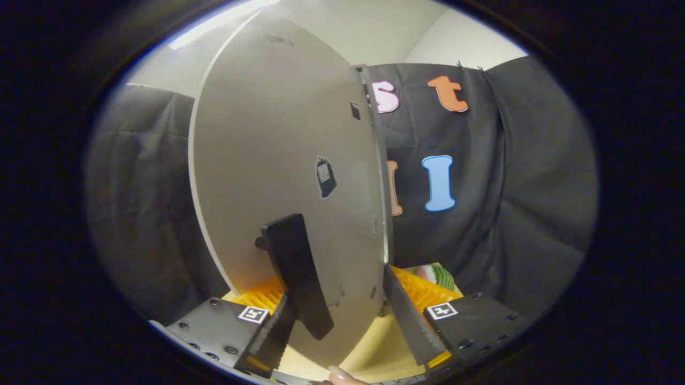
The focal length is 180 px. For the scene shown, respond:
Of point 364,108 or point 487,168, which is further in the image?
point 487,168

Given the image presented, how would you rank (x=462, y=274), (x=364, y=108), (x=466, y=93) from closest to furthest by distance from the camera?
1. (x=364, y=108)
2. (x=466, y=93)
3. (x=462, y=274)

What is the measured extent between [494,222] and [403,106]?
0.87 m

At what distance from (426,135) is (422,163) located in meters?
0.16

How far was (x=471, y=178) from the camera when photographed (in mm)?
697

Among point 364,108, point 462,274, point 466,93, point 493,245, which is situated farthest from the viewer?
point 462,274

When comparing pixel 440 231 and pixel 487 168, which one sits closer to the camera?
pixel 487 168

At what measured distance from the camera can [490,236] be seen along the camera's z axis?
75.3 centimetres

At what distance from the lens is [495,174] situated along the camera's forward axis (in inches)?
25.50

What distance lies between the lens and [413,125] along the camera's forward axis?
72.6 cm

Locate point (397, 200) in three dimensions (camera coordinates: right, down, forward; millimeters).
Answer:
(250, 4, 838)

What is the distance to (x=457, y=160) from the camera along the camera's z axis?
70.4cm

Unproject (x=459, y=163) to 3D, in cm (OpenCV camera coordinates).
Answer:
(54.0, -20.0, 70.4)

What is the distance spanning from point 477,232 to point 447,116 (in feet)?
2.34

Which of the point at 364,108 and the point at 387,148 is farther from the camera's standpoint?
the point at 387,148

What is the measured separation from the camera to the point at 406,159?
77.9 centimetres

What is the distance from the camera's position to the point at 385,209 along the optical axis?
15.02 inches

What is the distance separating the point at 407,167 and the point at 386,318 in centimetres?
76.3

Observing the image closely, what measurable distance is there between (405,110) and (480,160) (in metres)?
0.46

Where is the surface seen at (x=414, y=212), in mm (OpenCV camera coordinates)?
(337, 72, 832)

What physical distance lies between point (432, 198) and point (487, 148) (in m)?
0.43

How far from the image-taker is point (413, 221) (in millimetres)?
845

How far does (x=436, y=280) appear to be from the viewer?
55.0cm
